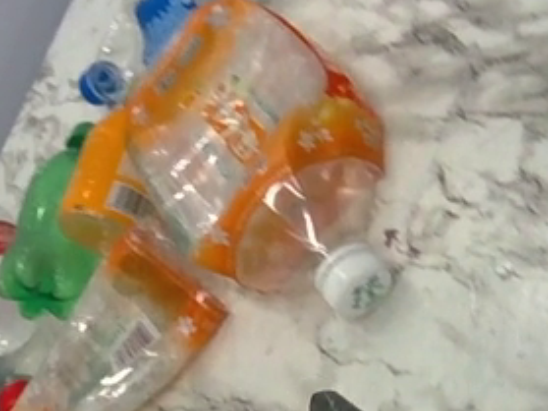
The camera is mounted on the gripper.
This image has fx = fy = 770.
After a left-right flip of the image, is the orange bottle at (254,138) to the right or left of the blue cap at (101,83)? Return JSON.
Answer: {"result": "left"}
Would the orange bottle at (254,138) need a longer hook than the blue cap at (101,83) to pull it in to the camera? Return JSON.
Answer: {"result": "no"}
If this photo were mirrored by mistake, on which side of the blue cap at (101,83) would the orange bottle at (254,138) appear, right or left? Return JSON.
Answer: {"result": "left"}
A list sorted from nearest to farthest from the camera puts the blue cap at (101,83) before the orange bottle at (254,138). Is that order wrong or correct? Return JSON.
Answer: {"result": "wrong"}
